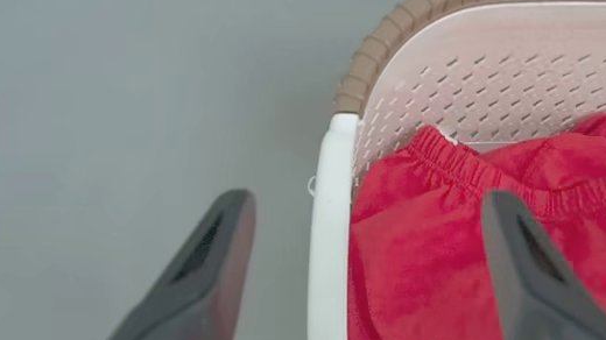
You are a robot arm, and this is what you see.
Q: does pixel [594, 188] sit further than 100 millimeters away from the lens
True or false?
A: true
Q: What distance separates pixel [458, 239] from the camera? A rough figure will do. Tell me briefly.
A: About 227 millimeters from the camera.
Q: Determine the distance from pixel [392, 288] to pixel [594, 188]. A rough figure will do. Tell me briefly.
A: About 100 millimeters.
